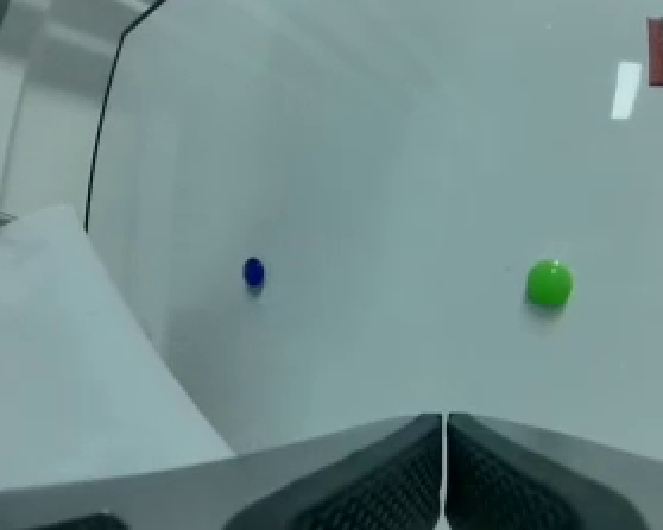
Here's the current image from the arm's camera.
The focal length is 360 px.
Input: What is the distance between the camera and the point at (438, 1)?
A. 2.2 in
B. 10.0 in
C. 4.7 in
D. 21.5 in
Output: B. 10.0 in
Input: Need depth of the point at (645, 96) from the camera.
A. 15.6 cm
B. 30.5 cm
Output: A. 15.6 cm
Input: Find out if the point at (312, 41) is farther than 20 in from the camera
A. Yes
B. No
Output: B. No
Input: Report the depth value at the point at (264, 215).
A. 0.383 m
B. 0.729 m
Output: A. 0.383 m
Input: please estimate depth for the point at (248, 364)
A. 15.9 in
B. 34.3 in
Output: A. 15.9 in
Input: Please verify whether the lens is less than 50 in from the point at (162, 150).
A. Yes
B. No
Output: A. Yes
